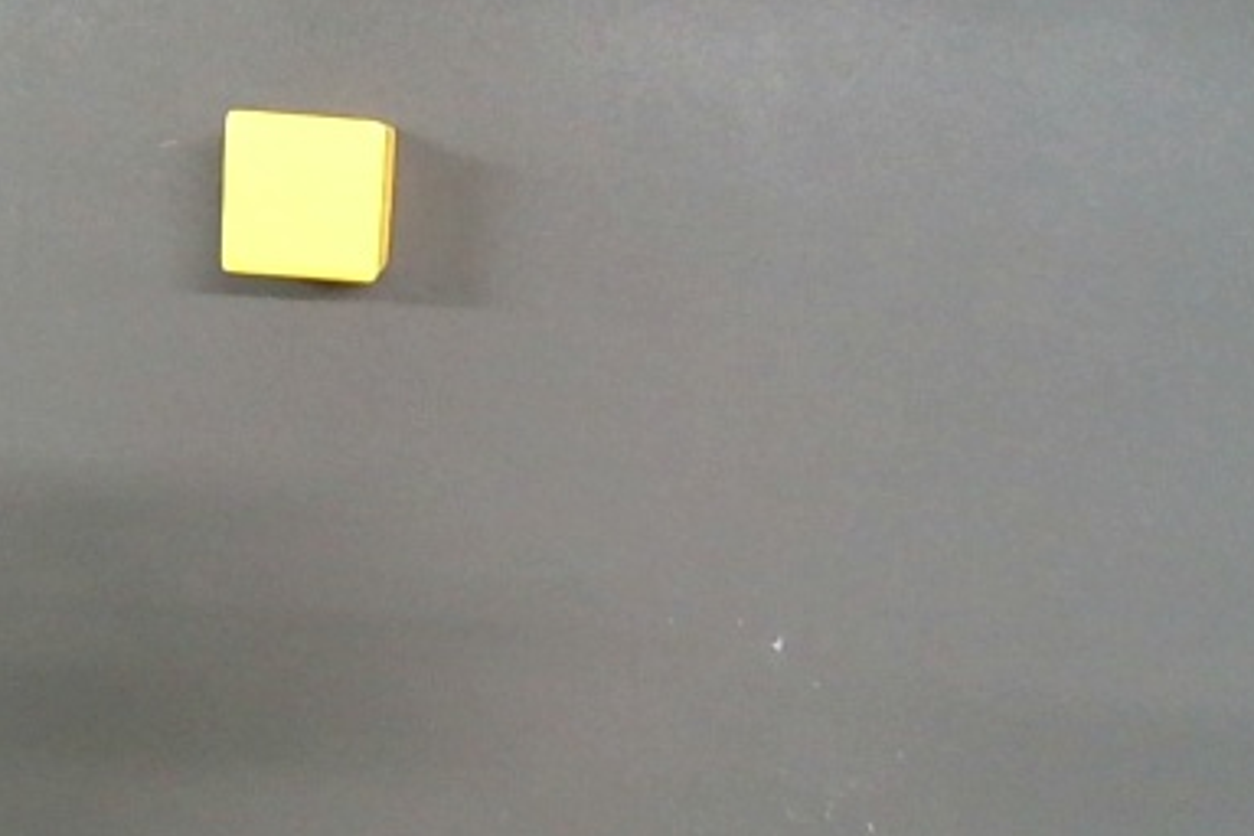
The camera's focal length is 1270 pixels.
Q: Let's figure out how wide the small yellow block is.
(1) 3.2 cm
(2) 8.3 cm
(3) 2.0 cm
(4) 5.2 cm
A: (4)
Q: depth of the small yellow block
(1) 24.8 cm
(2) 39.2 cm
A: (2)
